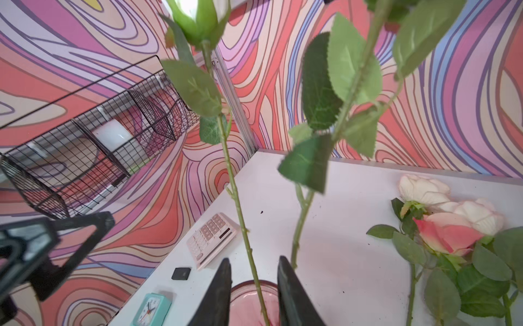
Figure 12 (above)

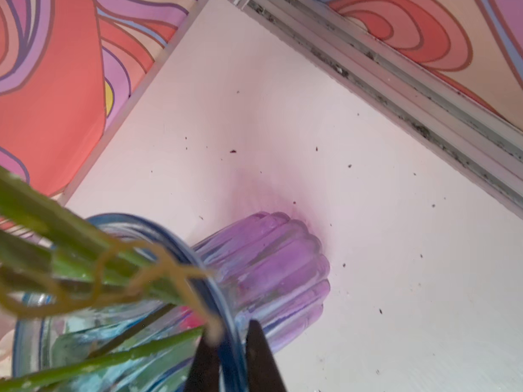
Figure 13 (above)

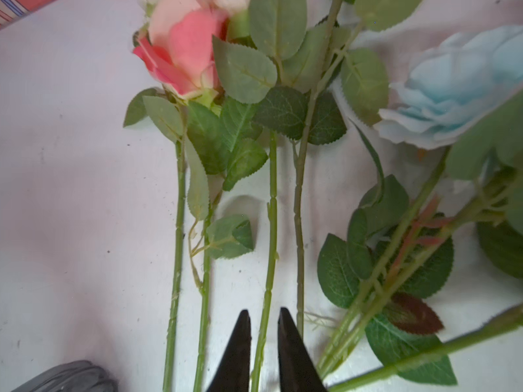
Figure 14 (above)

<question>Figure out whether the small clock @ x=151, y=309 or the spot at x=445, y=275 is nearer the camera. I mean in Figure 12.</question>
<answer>the spot at x=445, y=275</answer>
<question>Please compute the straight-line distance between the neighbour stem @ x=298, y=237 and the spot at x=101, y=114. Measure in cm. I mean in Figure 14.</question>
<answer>24.5 centimetres</answer>
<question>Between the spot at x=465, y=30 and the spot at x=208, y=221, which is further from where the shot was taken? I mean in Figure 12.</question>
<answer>the spot at x=208, y=221</answer>
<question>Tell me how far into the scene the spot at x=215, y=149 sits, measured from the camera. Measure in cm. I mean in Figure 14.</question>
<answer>16.9 centimetres</answer>
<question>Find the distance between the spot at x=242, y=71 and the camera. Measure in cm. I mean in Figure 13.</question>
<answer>33.0 centimetres</answer>
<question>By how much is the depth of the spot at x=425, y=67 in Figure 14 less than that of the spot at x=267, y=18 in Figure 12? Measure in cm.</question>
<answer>37.7 centimetres</answer>
